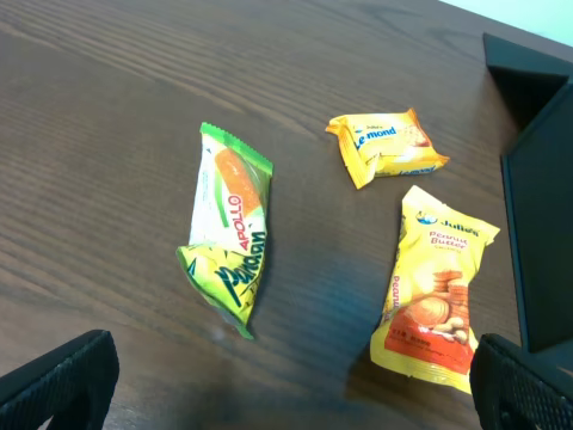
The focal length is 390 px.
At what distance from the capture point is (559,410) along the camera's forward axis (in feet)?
0.211

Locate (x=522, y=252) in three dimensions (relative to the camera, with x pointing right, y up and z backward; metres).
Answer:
(0.162, -0.026, -0.262)

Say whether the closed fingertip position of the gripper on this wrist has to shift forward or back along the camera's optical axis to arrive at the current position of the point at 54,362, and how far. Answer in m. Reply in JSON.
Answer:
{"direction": "back", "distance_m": 0.021}

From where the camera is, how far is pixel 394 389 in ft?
0.670

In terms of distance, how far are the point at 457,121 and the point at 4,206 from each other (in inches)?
14.17

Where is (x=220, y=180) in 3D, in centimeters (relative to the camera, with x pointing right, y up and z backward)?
(-3.8, 2.0, -22.4)

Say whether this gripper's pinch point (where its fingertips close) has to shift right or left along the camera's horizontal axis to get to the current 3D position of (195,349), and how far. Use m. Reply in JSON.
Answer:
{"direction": "left", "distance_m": 0.047}

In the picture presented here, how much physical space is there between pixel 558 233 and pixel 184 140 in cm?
25.2

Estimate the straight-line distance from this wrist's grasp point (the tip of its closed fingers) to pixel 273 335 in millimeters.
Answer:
119

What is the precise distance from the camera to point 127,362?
0.616 ft

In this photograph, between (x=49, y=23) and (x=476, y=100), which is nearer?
(x=49, y=23)

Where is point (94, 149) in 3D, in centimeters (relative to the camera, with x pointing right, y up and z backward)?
(-12.8, 4.3, -25.9)

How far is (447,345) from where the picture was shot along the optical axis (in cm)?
19.5

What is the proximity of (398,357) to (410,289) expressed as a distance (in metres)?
0.042

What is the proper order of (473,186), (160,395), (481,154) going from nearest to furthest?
(160,395)
(473,186)
(481,154)

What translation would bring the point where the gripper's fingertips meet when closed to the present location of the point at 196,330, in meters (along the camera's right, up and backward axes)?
(-0.047, -0.026, -0.108)

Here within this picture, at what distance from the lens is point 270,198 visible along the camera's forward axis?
26.3 centimetres

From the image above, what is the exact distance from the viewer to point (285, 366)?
7.91 inches

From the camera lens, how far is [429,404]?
203 millimetres

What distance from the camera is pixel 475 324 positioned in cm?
23.6

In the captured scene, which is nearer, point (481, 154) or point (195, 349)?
point (195, 349)

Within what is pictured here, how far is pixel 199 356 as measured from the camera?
0.643 ft

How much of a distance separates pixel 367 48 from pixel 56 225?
335mm

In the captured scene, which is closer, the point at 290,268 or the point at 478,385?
the point at 478,385

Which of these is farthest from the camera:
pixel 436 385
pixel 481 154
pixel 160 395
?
pixel 481 154

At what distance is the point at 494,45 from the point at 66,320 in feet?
1.714

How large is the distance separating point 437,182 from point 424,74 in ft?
0.495
